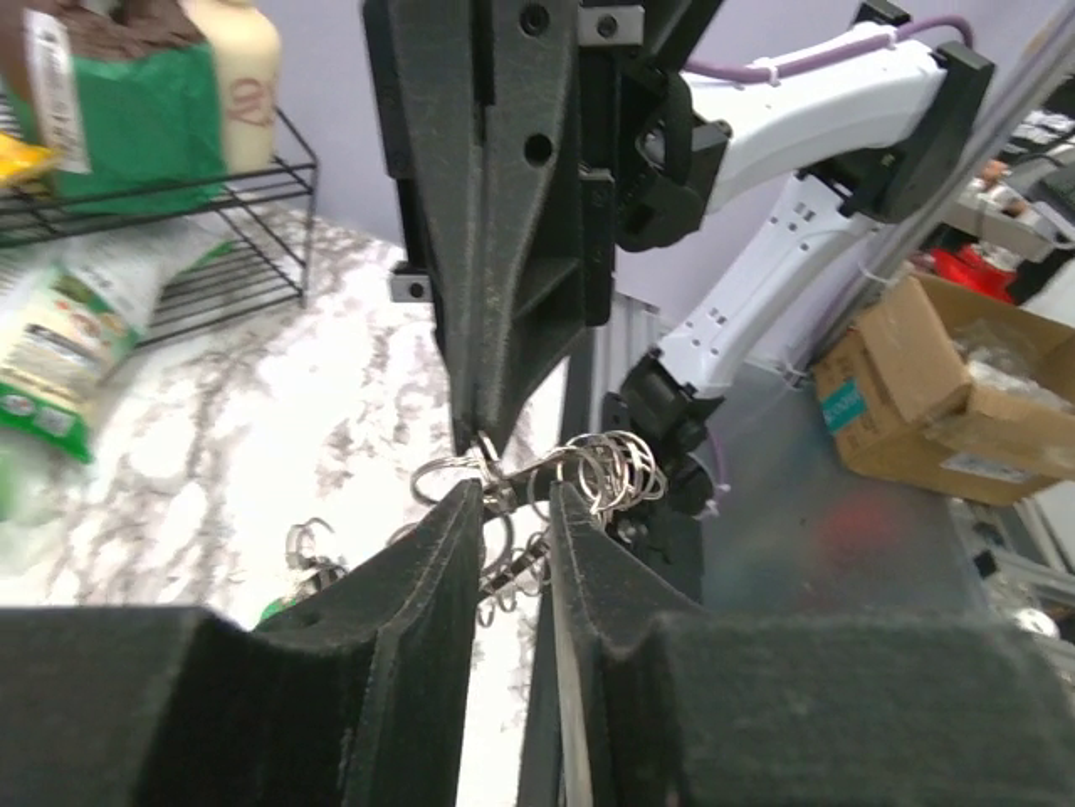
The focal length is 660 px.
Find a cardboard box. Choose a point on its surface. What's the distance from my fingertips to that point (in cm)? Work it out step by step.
Where the fingertips would meet: at (513, 494), depth ~ 14.9 cm
Cardboard box: at (909, 416), depth ~ 74.3 cm
Ahead = object depth - fingertip depth = 74.3 - 14.9 = 59.4 cm
Right of the fingertips ~ 42.4 cm
Down from the fingertips ~ -1.4 cm
Total distance = sqrt(ahead**2 + right**2 + down**2) = sqrt(59.4**2 + 42.4**2 + (-1.4)**2) = 73.0 cm
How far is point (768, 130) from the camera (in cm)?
35.0
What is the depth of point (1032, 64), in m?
0.629
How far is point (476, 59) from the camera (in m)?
0.176
